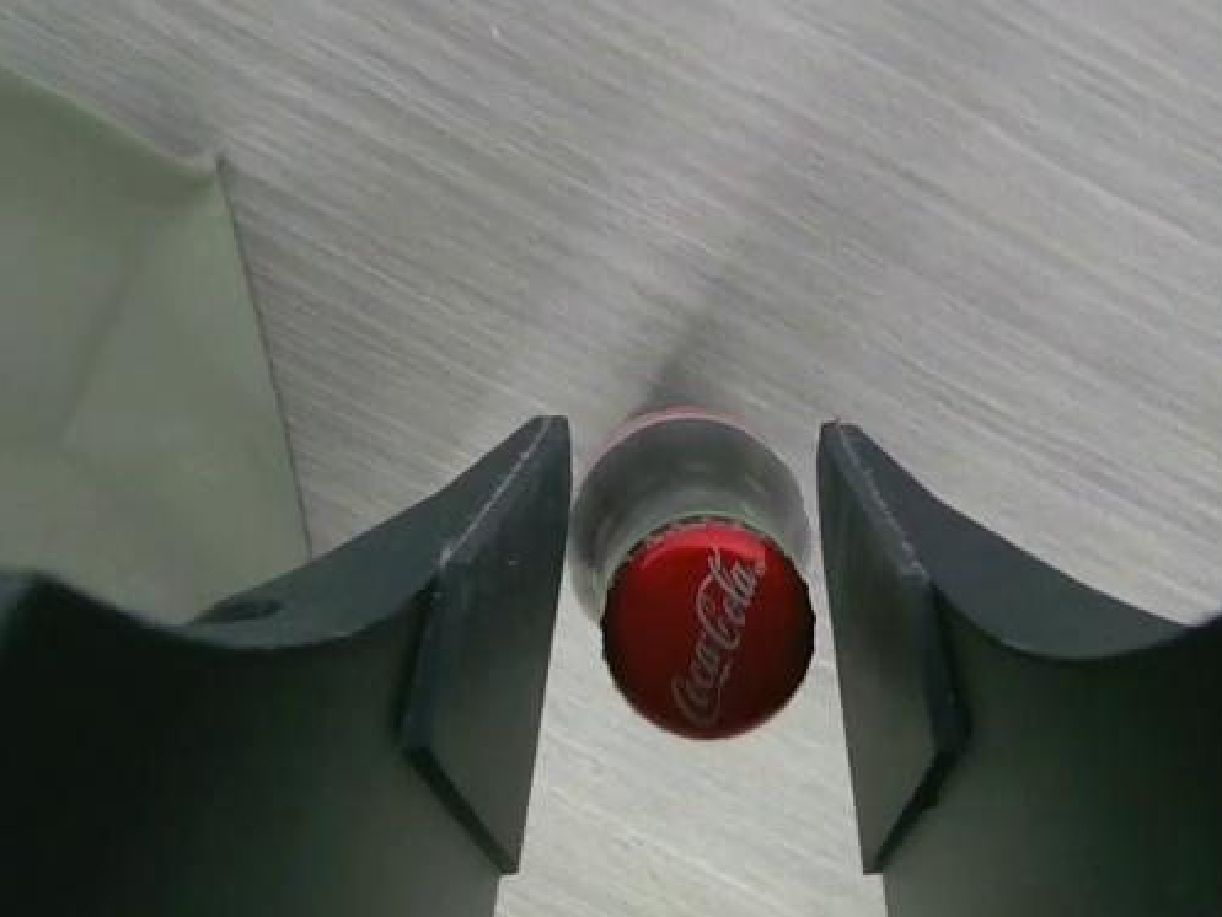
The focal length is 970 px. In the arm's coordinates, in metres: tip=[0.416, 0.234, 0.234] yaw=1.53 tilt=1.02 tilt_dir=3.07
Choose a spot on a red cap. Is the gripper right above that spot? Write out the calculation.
Red cap: pixel (706, 630)
Spot straight below the gripper: (668, 461)
Gap right in the picture ≈ 0.001 m
Gap up in the picture ≈ -0.025 m
Picture right, in the arm's axes = (cos(yaw), sin(yaw)) = (cos(1.53), sin(1.53)) = (0.041, 0.999)
Picture up, in the arm's axes = (-sin(yaw), cos(yaw)) = (-0.999, 0.041)
Move = gap right * picture right + gap up * picture up = 0.001 * (0.041, 0.999) + (-0.025) * (-0.999, 0.041) = (0.025, 0.000) m
Target = tip + move = (0.416, 0.234) + (0.025, 0.000) = (0.441, 0.234) m
Length of the move = sqrt(0.025^2 + 0.000^2) = 0.025 m
Lined up (within 0.02 m)? 0.025 >= 0.02, so no
